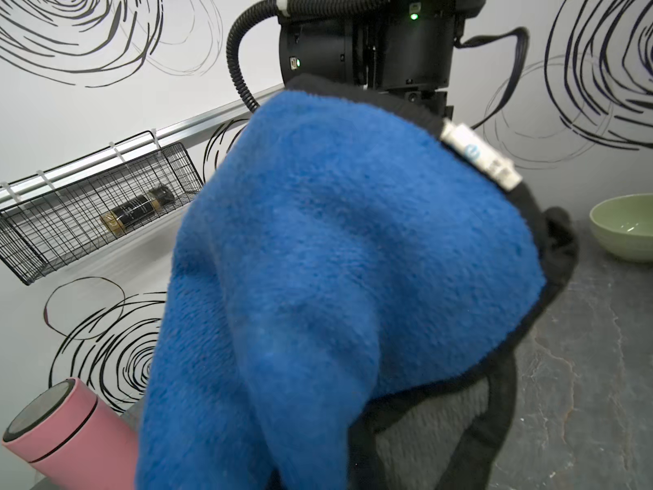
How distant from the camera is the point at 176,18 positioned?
0.570 m

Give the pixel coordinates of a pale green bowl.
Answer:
[649,226]

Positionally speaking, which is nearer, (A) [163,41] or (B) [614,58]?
(B) [614,58]

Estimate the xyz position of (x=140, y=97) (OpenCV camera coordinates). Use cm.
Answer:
(-37.4, -27.7, 54.6)

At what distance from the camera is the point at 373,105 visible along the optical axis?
7.1 centimetres

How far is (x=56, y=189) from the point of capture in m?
0.464

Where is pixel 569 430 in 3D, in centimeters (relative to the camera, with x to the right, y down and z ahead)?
(25.0, 17.9, 28.2)

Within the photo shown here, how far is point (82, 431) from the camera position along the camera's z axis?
0.857ft

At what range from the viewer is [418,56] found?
19.0cm

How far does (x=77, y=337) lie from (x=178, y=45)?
59.3cm

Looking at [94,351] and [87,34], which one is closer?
[87,34]

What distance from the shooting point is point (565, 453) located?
0.270m

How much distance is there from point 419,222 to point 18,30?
71.5cm

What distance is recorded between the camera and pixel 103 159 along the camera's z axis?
0.499 meters

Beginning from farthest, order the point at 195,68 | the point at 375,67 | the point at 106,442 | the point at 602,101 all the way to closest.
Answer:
the point at 195,68, the point at 602,101, the point at 106,442, the point at 375,67

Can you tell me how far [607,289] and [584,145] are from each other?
0.276 m

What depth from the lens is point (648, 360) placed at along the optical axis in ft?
1.008

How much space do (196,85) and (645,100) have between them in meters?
0.821
